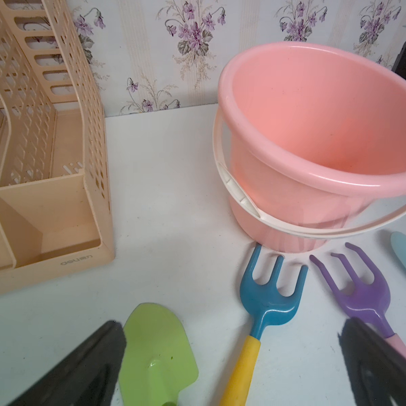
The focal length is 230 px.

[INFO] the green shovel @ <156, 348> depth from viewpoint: 23.8 centimetres
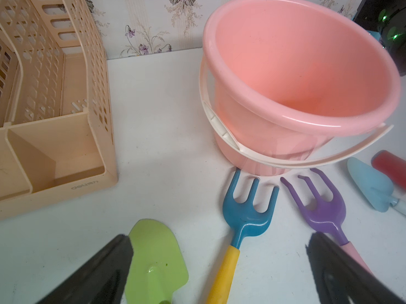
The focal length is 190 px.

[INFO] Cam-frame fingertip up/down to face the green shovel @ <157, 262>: down
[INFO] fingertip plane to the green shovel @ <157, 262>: 7.8 centimetres
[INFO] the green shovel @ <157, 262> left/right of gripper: left
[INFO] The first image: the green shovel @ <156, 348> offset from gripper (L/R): left: 8.1 centimetres
